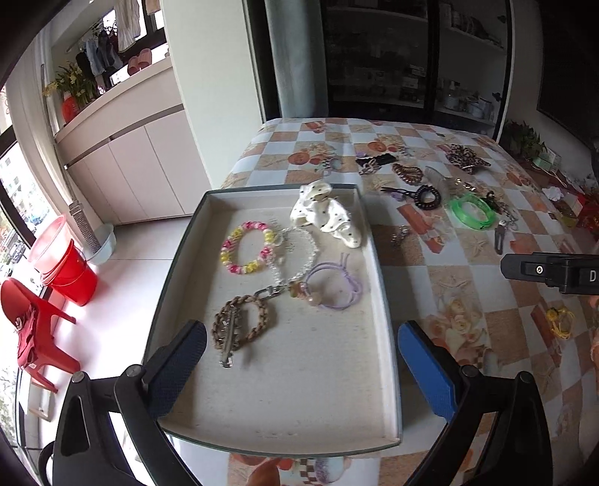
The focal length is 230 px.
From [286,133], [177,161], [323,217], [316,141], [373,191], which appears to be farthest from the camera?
[177,161]

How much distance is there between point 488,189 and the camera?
0.33 metres

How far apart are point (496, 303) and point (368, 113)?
981 millimetres

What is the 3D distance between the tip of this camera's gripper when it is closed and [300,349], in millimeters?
77

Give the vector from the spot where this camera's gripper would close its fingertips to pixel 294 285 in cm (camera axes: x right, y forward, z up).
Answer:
(-0.7, 8.7, 0.6)

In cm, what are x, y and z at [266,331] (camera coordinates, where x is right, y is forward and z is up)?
(-3.3, 20.2, -7.0)

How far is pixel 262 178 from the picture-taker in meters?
0.37

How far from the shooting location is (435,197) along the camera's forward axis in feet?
1.01

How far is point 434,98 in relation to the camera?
71.4 centimetres

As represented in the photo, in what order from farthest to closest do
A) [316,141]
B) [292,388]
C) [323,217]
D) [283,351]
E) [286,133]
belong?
1. [286,133]
2. [316,141]
3. [323,217]
4. [283,351]
5. [292,388]

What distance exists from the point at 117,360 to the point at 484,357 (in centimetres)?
120.8

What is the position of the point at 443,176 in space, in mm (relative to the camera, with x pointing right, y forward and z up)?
(227, 307, 127)

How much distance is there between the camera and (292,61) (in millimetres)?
455

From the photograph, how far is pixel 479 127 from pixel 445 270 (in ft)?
3.77

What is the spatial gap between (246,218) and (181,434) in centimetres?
26.4

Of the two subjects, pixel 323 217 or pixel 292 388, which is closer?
pixel 292 388

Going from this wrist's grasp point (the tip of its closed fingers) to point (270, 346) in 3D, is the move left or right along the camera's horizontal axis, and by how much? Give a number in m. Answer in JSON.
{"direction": "left", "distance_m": 0.028}

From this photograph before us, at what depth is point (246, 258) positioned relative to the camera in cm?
25.5

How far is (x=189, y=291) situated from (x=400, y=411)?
233mm

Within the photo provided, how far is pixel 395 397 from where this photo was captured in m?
0.13

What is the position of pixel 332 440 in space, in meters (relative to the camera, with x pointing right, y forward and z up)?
(0.024, 0.140, -0.149)

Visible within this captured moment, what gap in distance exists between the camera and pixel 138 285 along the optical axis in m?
0.96

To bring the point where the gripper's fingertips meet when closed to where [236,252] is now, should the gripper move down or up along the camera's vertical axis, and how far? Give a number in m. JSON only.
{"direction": "up", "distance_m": 0.038}

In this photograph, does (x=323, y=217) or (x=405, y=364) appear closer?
(x=405, y=364)

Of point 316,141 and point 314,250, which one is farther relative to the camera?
point 316,141

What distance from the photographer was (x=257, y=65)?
48.1 cm

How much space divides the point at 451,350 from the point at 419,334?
0.469 ft
